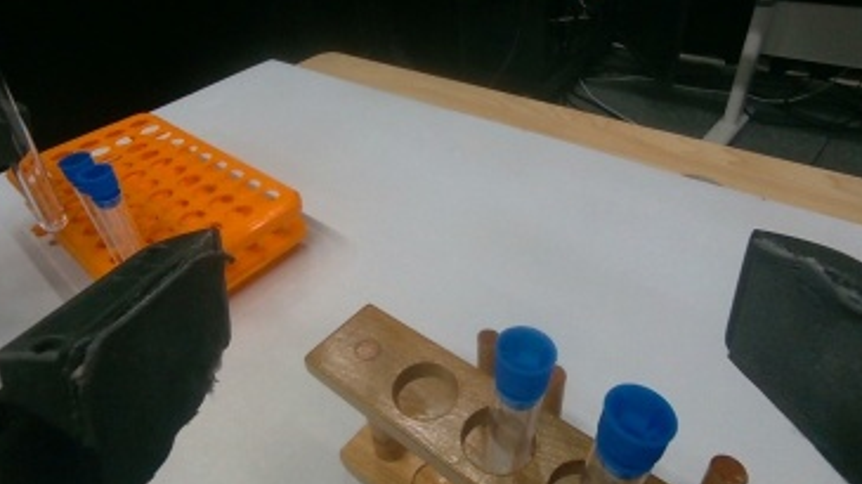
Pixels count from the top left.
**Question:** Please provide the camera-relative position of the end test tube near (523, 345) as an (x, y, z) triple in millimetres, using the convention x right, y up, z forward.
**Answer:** (27, -35, 139)

